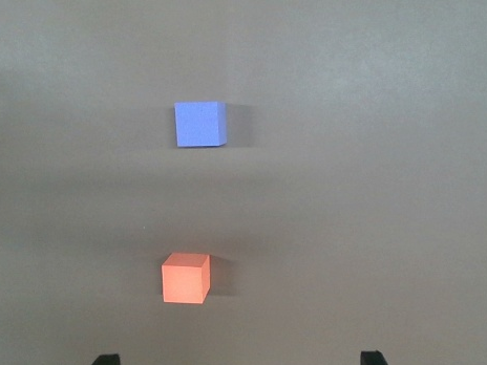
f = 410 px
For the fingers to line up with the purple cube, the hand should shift 7.9cm left.
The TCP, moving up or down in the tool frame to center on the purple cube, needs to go 13.1cm up.
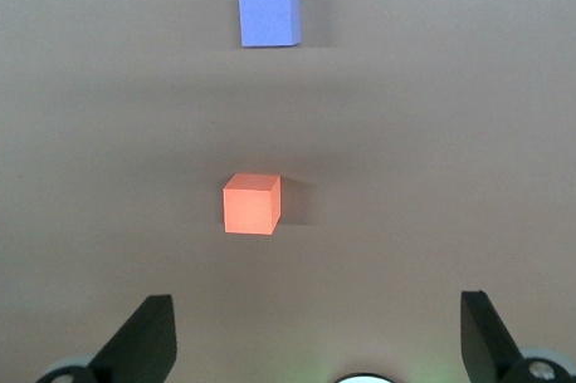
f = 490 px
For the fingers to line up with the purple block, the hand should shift 7.9cm left.
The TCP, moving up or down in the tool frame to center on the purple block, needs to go 13.4cm up.
